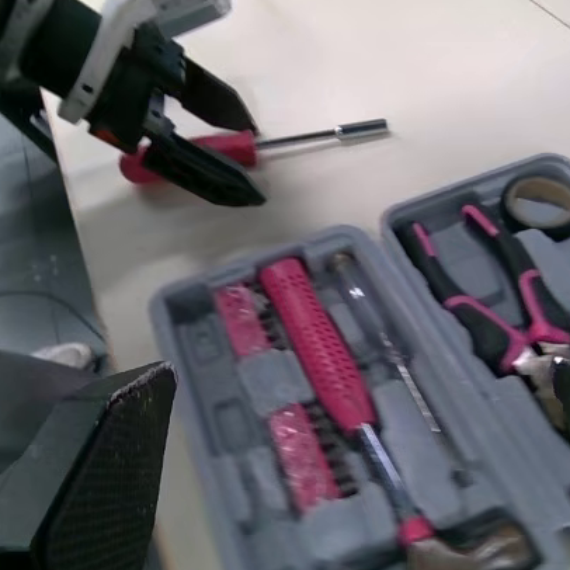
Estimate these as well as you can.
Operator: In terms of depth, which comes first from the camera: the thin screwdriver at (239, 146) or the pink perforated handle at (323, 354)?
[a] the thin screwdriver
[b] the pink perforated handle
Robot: b
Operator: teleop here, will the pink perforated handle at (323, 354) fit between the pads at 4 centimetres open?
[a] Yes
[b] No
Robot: a
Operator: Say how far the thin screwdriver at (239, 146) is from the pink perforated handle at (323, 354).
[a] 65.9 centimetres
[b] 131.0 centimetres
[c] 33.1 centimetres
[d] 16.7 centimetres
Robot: d
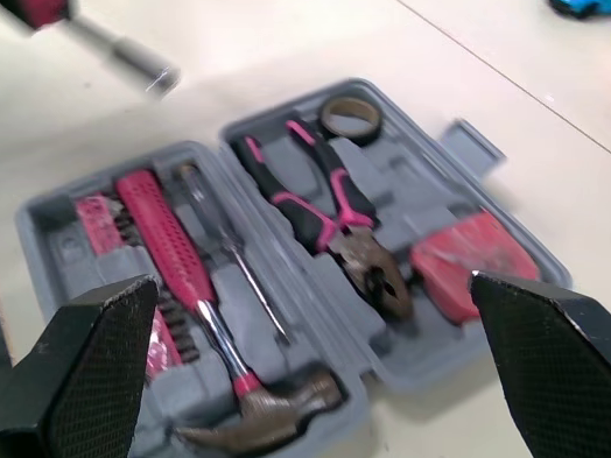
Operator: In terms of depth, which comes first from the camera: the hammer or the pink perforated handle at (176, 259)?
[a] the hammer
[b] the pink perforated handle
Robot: a
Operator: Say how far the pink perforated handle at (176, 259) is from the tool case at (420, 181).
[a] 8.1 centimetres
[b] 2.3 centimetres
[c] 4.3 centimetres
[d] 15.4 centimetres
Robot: d
